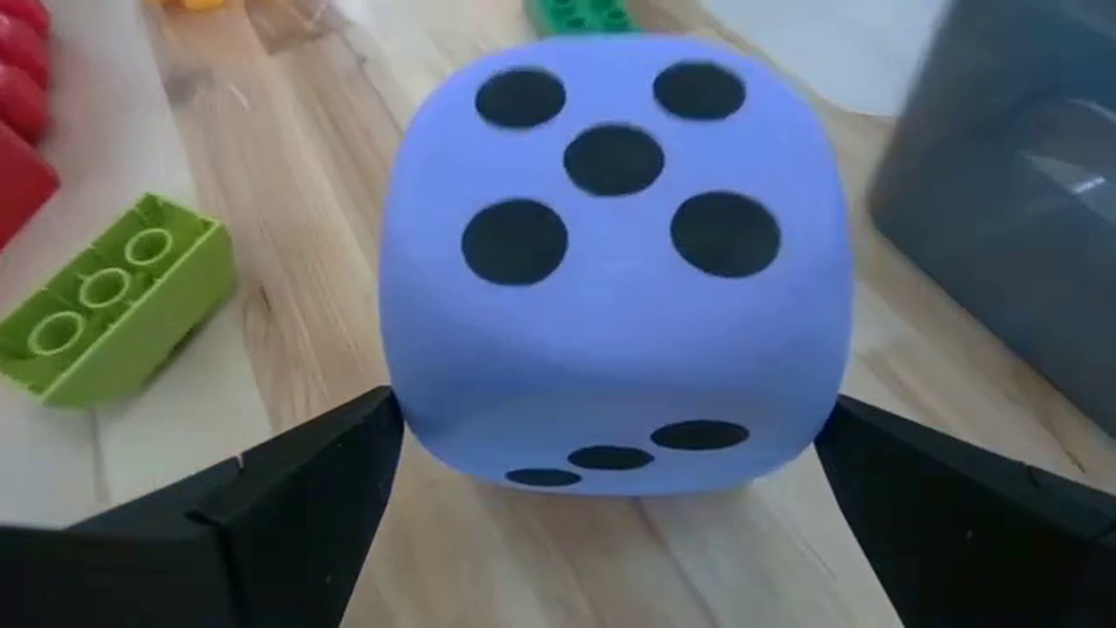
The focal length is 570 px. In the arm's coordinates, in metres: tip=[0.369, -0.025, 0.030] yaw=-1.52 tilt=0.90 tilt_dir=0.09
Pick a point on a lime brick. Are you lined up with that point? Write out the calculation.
Lime brick: pixel (105, 306)
Spot straight below the gripper: (613, 412)
Gap right in the picture ~ -0.136 m
Gap up in the picture ~ 0.042 m
Picture right, in the arm's axes = (cos(yaw), sin(yaw)) = (cos(-1.52), sin(-1.52)) = (0.051, -0.999)
Picture up, in the arm's axes = (-sin(yaw), cos(yaw)) = (0.999, 0.051)
Move = gap right * picture right + gap up * picture up = -0.136 * (0.051, -0.999) + 0.042 * (0.999, 0.051) = (0.035, 0.138) m
Target = tip + move = (0.369, -0.025) + (0.035, 0.138) = (0.404, 0.113) m
Distance to move = sqrt(0.035**2 + 0.138**2) = 0.142 m
Lined up (within 0.02 m)? 0.142 >= 0.02, so no
